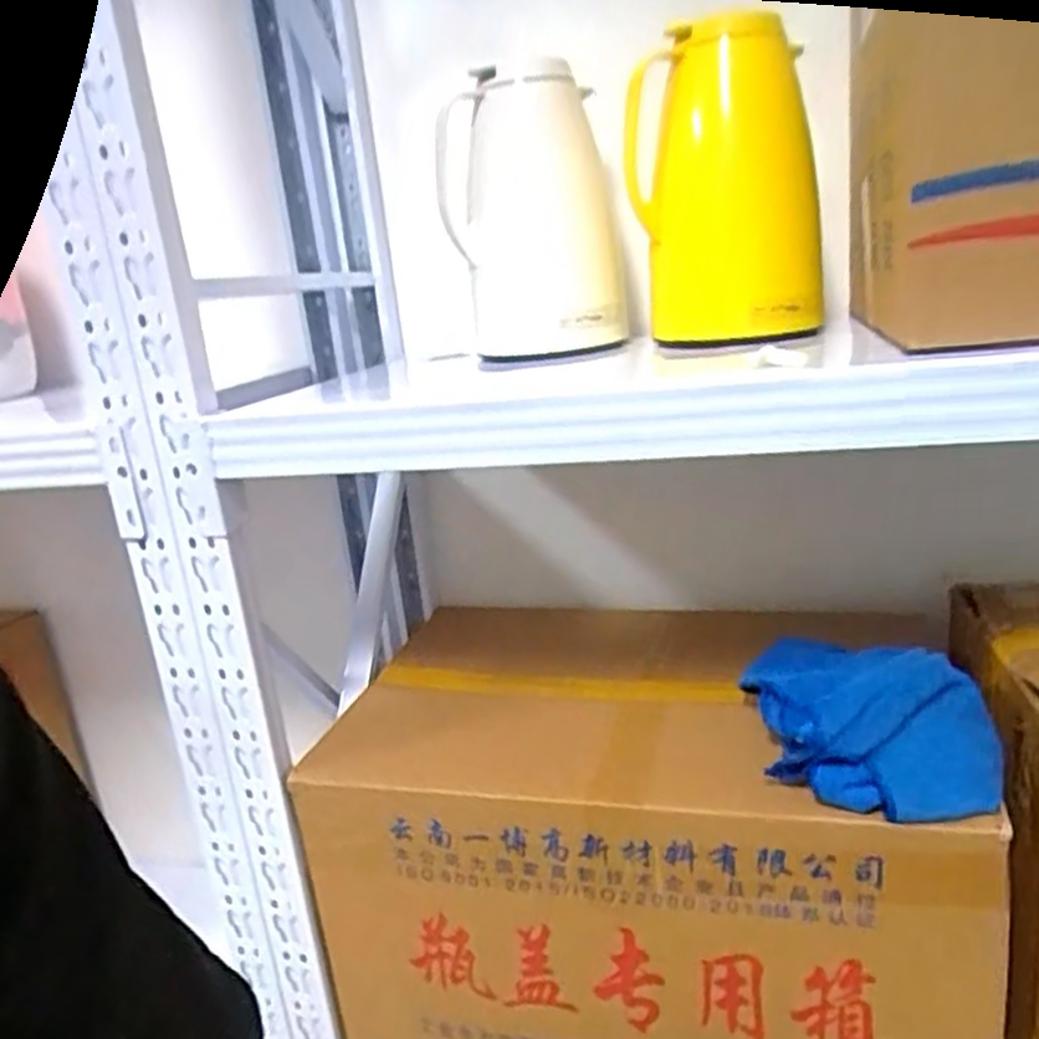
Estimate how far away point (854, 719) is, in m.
0.657
